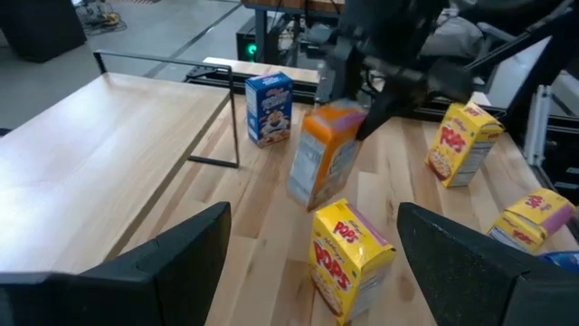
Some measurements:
The correct sideways move for the gripper to avoid the yellow cereal box at pixel (350, 252) is to the left.
the on-screen vertical direction for getting the yellow cereal box at pixel (350, 252) to the orange cereal box at pixel (328, 146) is up
In the image, the sideways direction toward the orange cereal box at pixel (328, 146) for the gripper is right.
